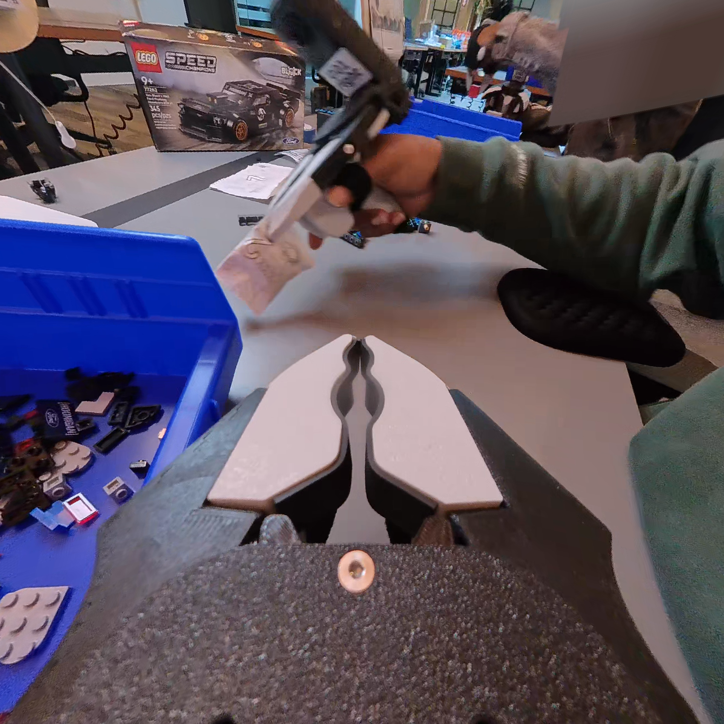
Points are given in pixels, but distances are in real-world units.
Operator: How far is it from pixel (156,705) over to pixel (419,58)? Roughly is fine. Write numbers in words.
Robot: two hundred seventy-six inches
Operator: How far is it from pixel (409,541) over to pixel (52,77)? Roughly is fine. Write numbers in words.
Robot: one hundred fourteen inches
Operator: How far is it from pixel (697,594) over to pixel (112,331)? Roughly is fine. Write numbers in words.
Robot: fourteen inches
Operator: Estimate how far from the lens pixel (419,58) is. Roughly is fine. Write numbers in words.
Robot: one hundred ninety-three inches
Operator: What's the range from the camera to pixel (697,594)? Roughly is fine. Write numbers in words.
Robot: six inches
